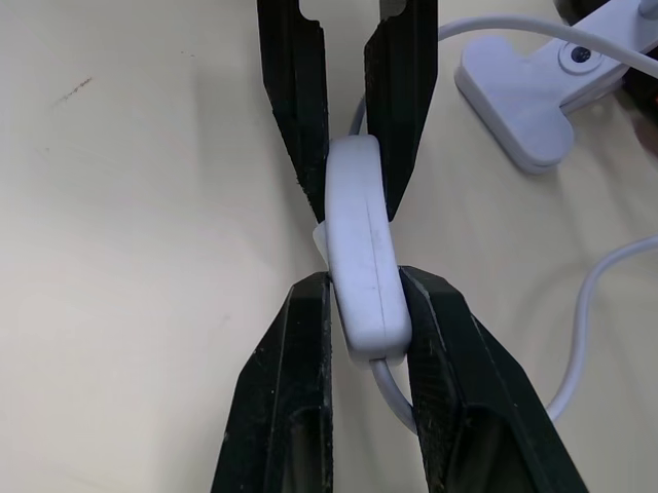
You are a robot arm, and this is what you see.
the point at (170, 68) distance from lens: 7.0 inches
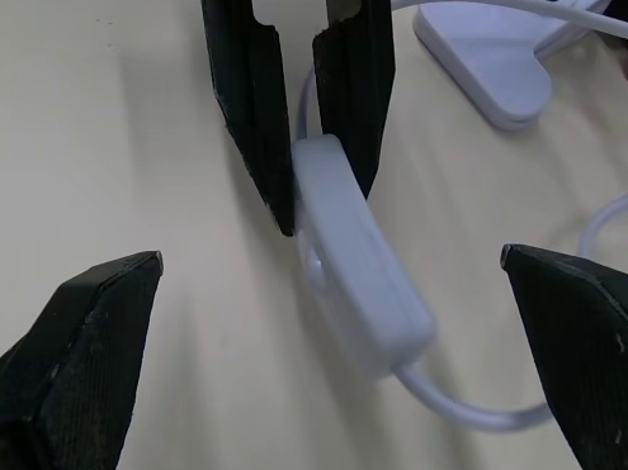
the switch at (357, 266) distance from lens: 4.0 inches
